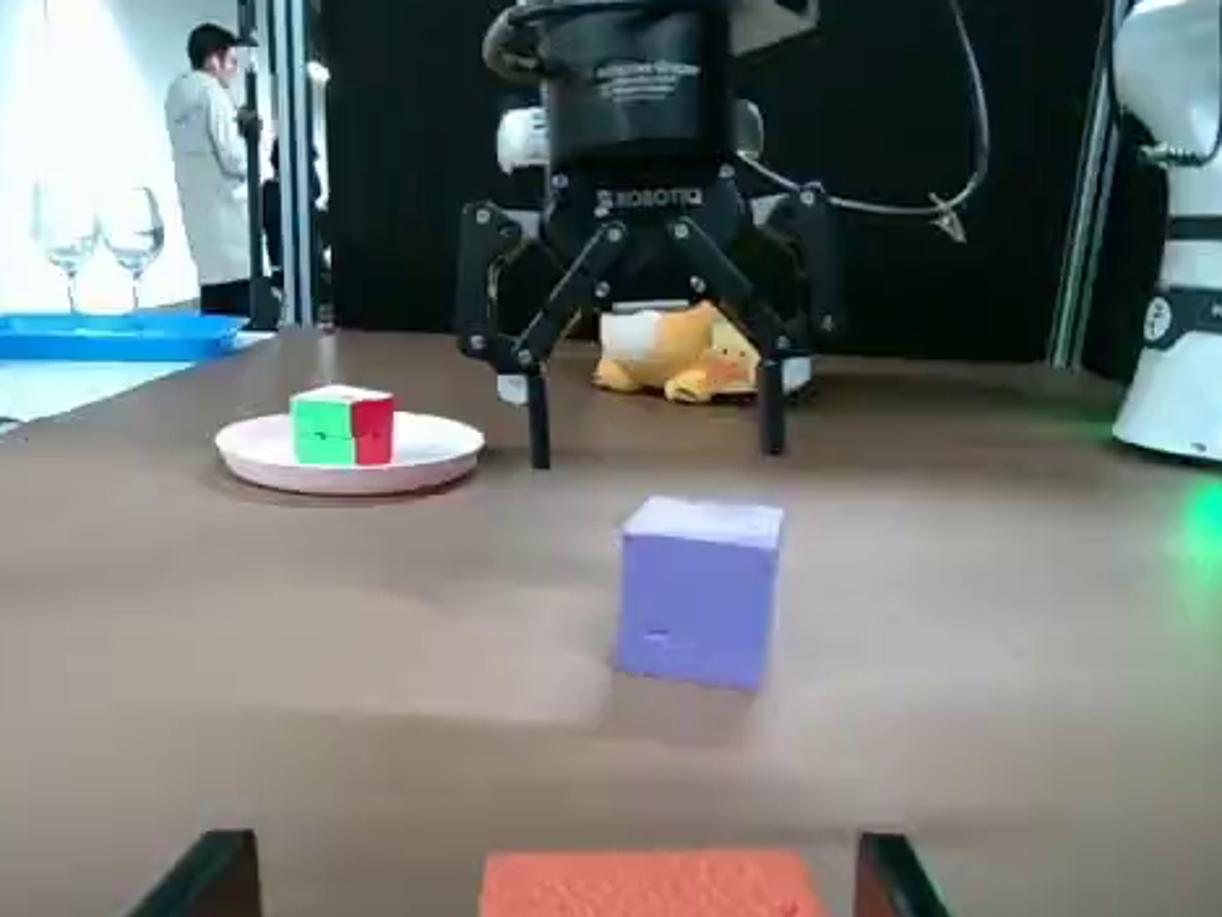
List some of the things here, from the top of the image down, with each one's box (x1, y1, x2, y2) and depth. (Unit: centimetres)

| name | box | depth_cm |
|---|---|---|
| wine glass | [34, 185, 99, 313] | 129.4 |
| wine glass | [102, 188, 167, 310] | 131.9 |
| yellow plush toy | [594, 302, 810, 404] | 103.4 |
| green and red cube | [292, 386, 396, 466] | 66.9 |
| pink plate | [216, 412, 485, 495] | 73.5 |
| purple cube | [618, 498, 784, 690] | 39.7 |

